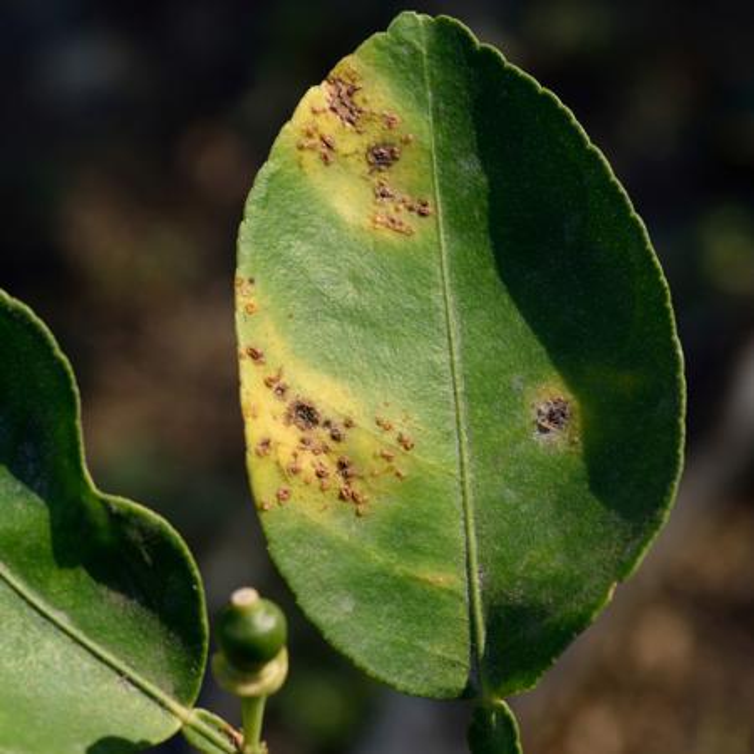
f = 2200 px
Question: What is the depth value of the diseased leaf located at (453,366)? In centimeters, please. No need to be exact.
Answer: 24 cm

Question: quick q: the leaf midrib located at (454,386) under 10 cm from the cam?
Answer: Nope

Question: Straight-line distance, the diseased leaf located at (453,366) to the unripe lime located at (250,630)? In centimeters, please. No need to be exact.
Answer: 4 cm

